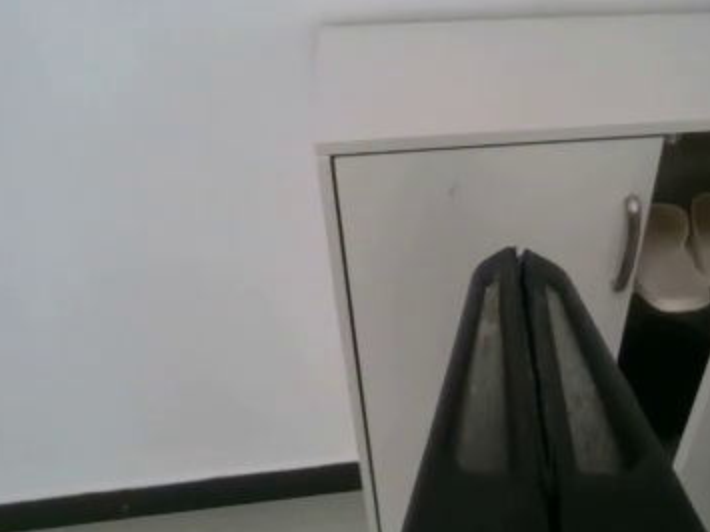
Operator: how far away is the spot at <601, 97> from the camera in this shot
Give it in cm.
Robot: Approx. 50.6 centimeters
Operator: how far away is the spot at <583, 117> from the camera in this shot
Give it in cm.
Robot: Approx. 47.8 centimeters
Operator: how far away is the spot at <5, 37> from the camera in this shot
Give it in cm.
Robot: Approx. 72.4 centimeters
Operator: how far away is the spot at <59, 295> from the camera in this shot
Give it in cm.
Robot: Approx. 90.3 centimeters
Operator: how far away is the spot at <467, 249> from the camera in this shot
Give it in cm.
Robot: Approx. 51.9 centimeters
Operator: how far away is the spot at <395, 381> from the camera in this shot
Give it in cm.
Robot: Approx. 59.7 centimeters
